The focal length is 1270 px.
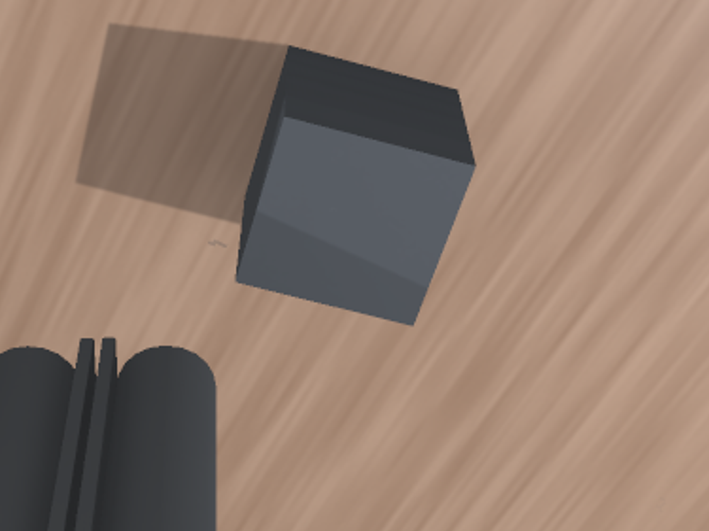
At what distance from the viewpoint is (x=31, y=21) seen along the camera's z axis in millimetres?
137

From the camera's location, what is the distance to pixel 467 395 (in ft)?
0.538

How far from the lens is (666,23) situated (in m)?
0.139

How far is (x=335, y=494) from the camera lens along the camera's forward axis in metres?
0.172

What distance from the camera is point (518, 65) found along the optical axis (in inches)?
5.57

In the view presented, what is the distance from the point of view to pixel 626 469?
0.559ft

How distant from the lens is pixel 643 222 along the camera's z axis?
0.498 feet

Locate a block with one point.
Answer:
(354, 188)
